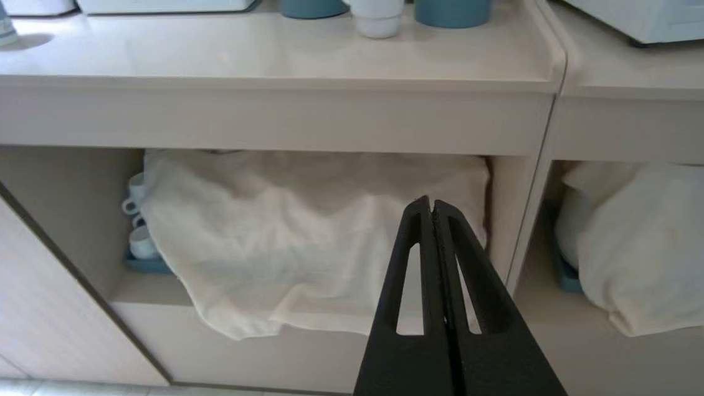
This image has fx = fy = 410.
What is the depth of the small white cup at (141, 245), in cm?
88.4
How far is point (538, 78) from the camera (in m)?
0.45
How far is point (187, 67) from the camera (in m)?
0.49
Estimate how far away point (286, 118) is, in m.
0.51
